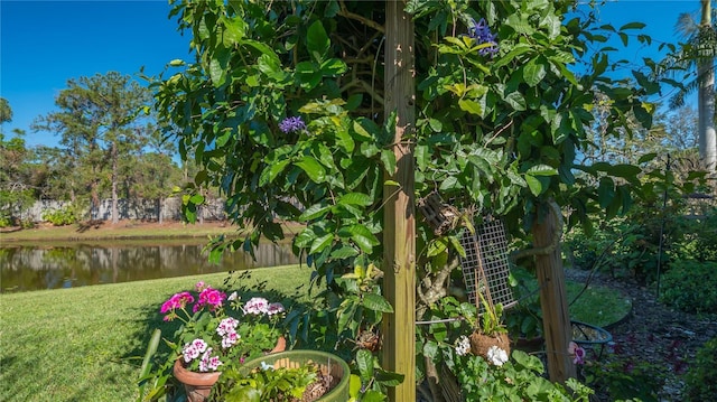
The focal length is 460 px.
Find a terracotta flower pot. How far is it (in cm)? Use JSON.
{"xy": [489, 342], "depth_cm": 208.0}
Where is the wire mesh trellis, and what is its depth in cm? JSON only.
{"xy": [486, 263], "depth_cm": 219.8}
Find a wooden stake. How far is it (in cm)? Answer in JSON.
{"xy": [552, 297], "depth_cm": 229.5}
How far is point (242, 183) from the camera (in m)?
2.474
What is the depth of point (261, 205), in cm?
247.4
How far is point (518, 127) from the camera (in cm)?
201.9
